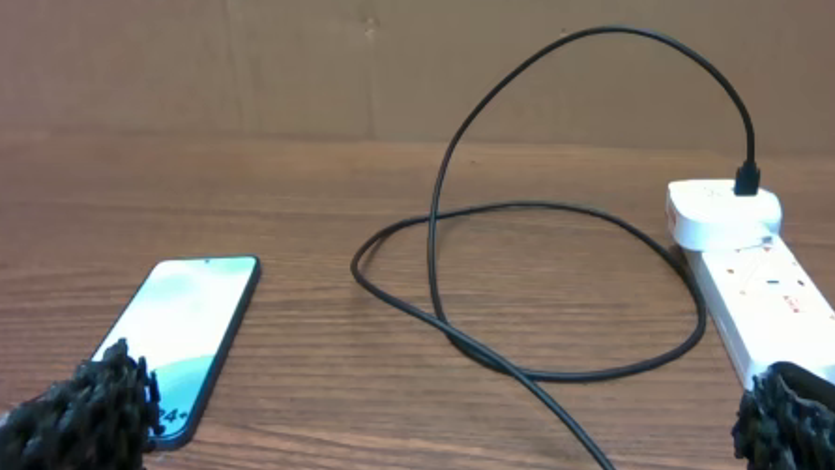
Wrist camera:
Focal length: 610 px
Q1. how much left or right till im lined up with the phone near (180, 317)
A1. 17.9 cm left.

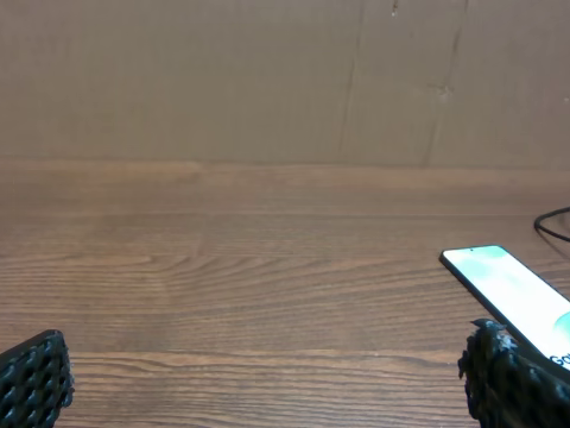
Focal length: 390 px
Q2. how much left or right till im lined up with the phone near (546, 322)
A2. 24.7 cm right.

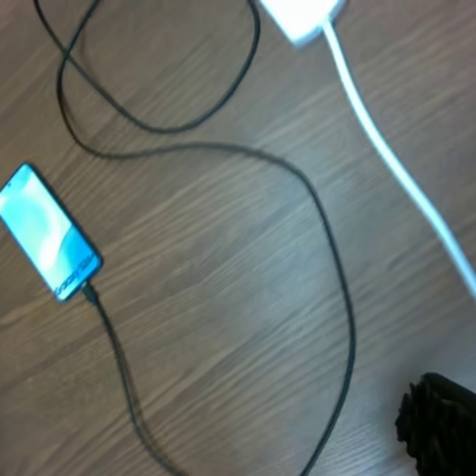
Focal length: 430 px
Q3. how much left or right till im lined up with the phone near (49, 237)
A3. 18.4 cm left.

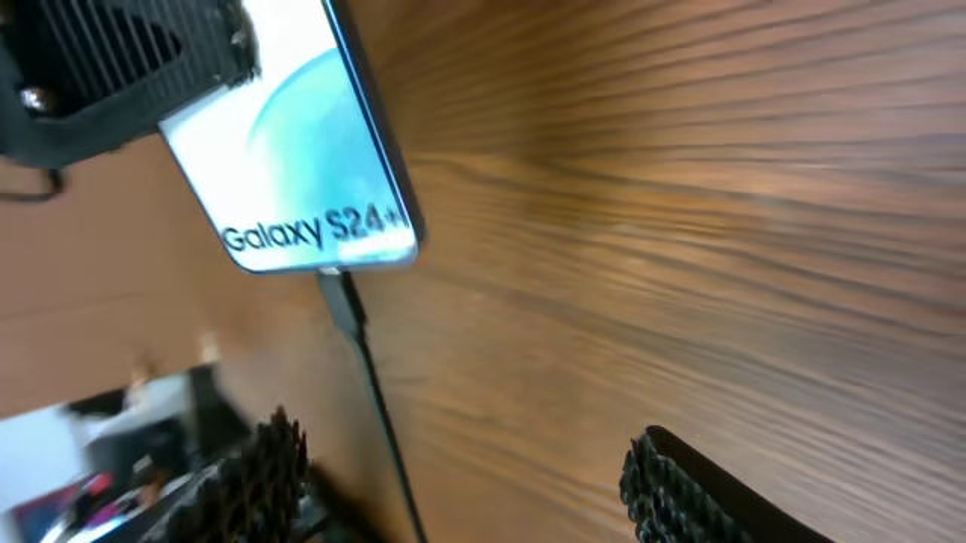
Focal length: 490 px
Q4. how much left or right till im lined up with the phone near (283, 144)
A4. 5.3 cm left.

